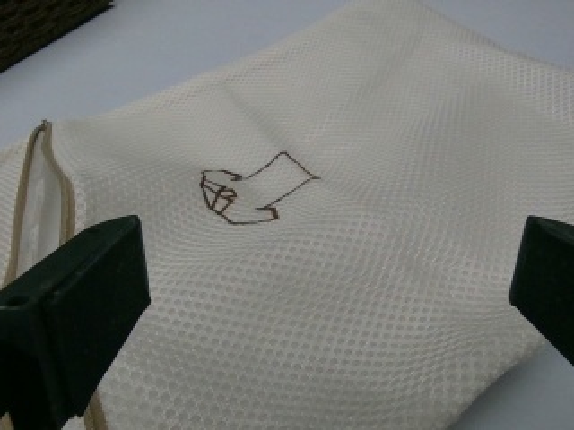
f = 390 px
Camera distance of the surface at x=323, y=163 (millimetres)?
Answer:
about 223 mm
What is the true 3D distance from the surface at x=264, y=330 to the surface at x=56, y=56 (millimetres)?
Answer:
about 378 mm
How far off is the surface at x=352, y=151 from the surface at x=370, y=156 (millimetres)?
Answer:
about 12 mm
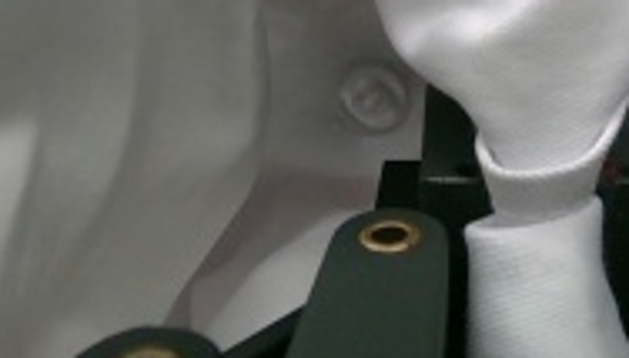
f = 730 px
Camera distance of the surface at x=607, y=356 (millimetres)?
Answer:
about 69 mm
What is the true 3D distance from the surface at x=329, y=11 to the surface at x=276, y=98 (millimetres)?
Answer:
about 17 mm
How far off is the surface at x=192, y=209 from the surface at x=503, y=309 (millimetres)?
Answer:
about 51 mm
